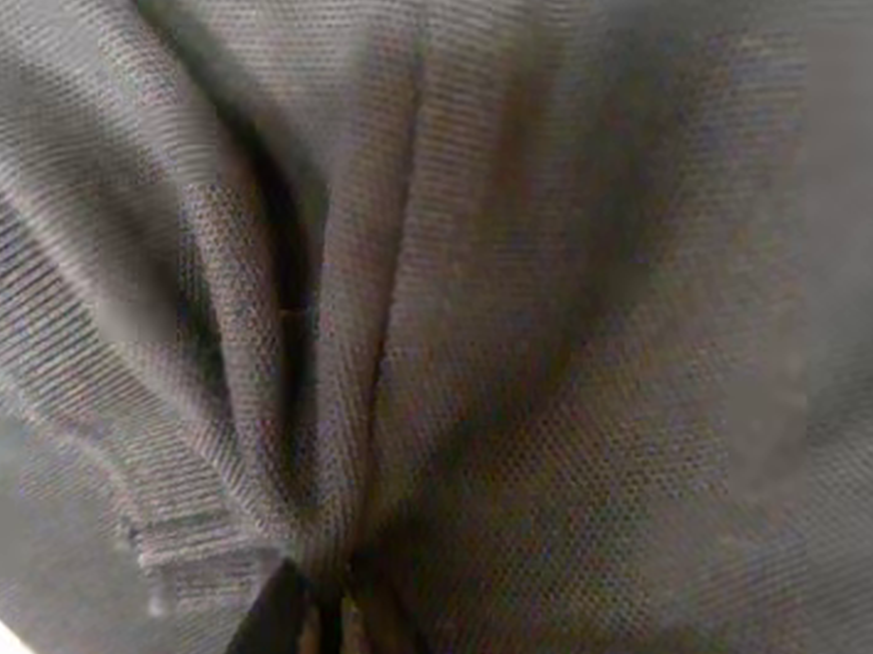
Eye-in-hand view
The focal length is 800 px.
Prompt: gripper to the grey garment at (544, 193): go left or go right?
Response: right

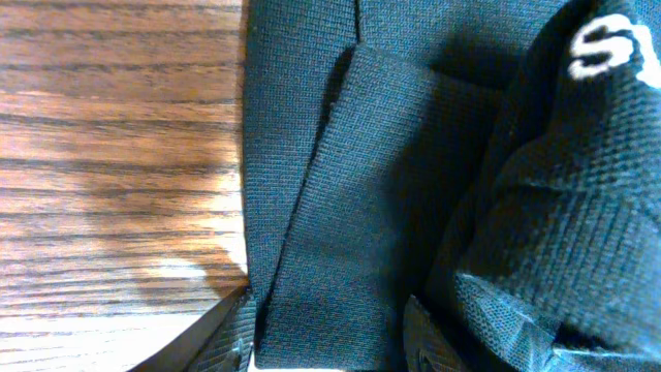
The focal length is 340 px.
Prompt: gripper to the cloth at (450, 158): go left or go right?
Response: right

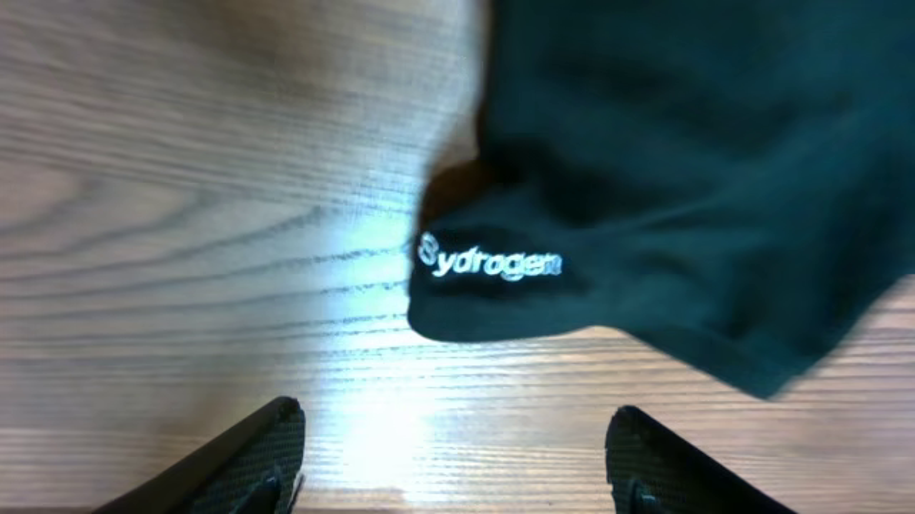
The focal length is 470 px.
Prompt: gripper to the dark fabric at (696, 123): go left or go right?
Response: right

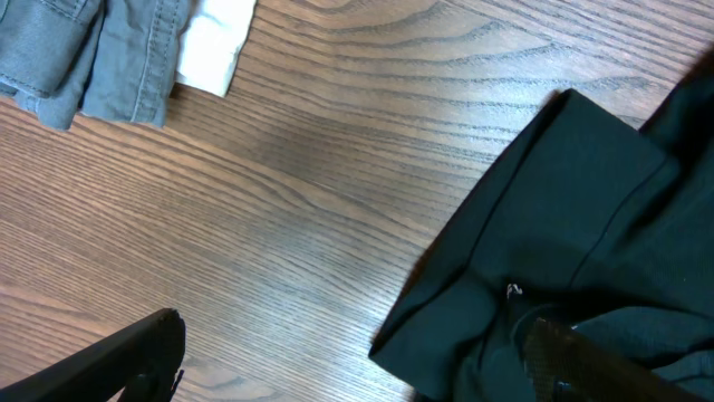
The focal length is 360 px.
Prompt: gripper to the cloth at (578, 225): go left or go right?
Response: right

